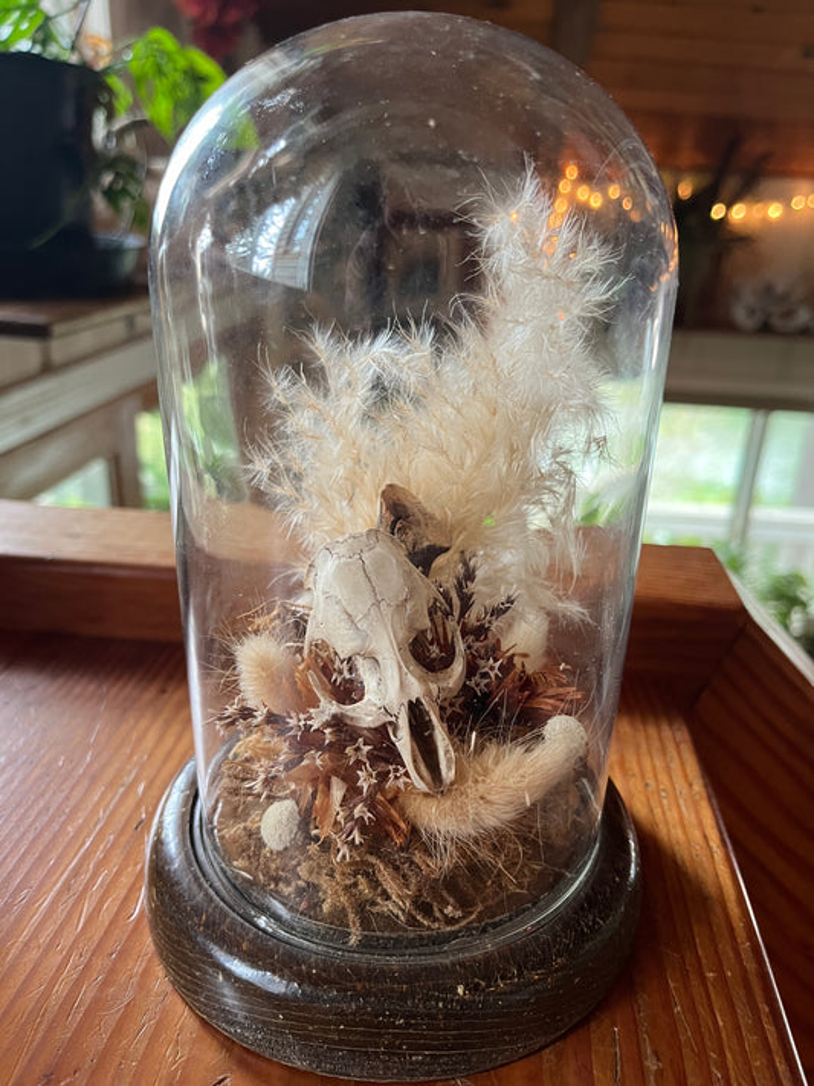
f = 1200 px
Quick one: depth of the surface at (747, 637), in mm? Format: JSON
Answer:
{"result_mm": 350}
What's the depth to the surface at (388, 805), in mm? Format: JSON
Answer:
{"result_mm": 254}
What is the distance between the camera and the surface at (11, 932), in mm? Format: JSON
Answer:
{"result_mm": 262}
